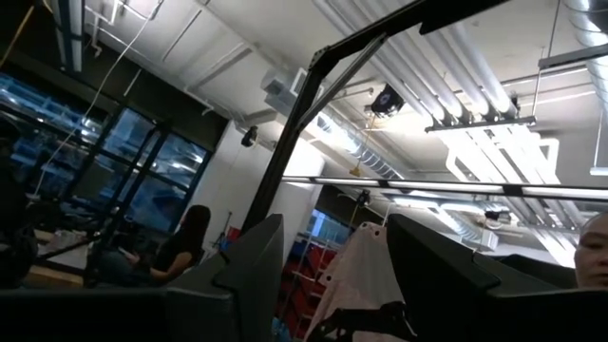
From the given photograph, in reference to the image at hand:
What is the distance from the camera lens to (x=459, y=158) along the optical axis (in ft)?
7.598

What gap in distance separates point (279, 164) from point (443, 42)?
1177 mm

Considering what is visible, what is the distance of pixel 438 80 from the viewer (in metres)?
1.651

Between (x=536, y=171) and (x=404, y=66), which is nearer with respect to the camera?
(x=404, y=66)

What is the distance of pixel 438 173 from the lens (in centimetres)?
311.0

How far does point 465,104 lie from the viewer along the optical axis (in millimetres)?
1852

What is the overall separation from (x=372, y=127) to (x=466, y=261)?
2805 millimetres

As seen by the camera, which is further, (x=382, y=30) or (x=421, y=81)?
(x=421, y=81)

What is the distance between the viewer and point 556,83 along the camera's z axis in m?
1.734

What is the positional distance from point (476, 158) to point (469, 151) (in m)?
0.102

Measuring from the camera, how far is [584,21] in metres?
1.157

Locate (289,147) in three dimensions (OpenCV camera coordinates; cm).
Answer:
(-4.0, -5.8, 68.6)

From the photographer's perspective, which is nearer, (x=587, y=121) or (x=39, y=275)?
(x=39, y=275)

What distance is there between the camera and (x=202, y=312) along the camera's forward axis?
0.044m

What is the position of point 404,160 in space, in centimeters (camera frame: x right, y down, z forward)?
(97.9, -13.8, 310.1)

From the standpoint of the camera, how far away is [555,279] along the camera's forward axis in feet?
3.747

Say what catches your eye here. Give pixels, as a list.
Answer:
- person (176, 251)

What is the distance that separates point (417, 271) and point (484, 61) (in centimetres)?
172.6
